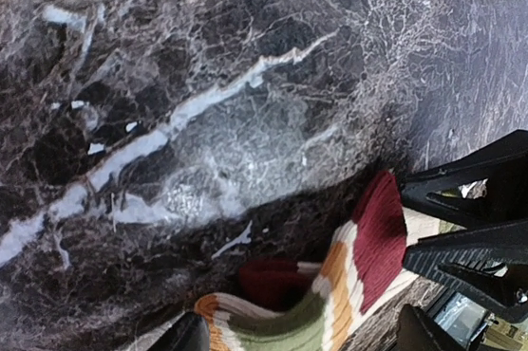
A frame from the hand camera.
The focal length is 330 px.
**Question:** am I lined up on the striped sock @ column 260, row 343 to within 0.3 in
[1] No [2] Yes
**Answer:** [1]

